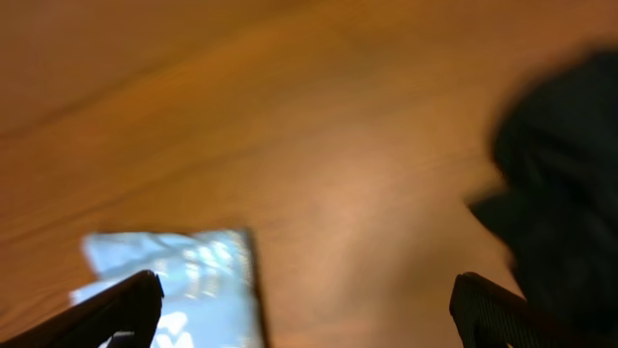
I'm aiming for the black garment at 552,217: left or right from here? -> right
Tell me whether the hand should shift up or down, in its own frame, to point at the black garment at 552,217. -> down
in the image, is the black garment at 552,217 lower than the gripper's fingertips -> no
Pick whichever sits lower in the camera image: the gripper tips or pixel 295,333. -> pixel 295,333
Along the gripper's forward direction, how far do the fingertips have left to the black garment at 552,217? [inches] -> 6.4 inches
